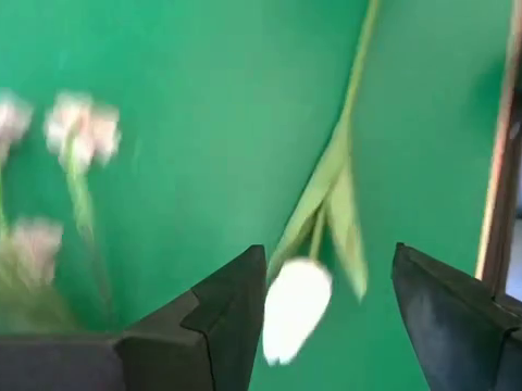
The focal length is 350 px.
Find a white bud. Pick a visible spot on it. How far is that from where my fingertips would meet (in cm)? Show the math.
Where the fingertips would meet: at (332, 260), depth ≈ 11.0 cm
White bud: at (295, 304), depth ≈ 16.7 cm
Forward = object depth − fingertip depth = 16.7 − 11.0 = 5.7 cm
Right of the fingertips ≈ -1.2 cm
Down from the fingertips ≈ 3.1 cm
Distance = √(forward² + right² + down²) = √(5.7² + (-1.2)² + 3.1²) = 6.6 cm
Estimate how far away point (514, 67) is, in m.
0.270
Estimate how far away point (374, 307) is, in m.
0.209
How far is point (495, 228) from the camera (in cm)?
24.2
